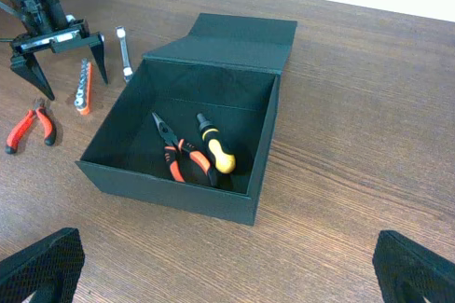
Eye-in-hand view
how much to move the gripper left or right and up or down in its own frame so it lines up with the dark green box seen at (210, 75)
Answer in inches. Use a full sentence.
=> It's 1.1 inches to the left and 1.2 inches down in the gripper's frame.
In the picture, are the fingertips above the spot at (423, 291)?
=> Yes.
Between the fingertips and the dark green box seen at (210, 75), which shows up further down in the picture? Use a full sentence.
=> In the picture, the fingertips appear further down.
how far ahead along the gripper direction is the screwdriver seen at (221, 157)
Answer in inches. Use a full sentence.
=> For the fingertips to be even with the screwdriver seen at (221, 157), the arm must advance 10.5 inches.
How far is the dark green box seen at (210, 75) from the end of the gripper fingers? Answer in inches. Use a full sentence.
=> The distance from the fingertips to the dark green box is 14.0 inches.
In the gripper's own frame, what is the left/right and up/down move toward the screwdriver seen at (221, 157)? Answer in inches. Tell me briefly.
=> Move 0.4 inches to the left and 4.6 inches down.
